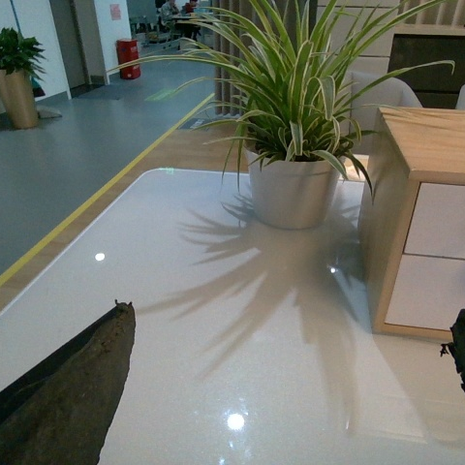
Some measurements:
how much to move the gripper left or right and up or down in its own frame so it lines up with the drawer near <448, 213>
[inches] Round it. right by 7 inches and down by 4 inches
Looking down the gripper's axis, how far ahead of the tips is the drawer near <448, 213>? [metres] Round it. around 0.25 metres
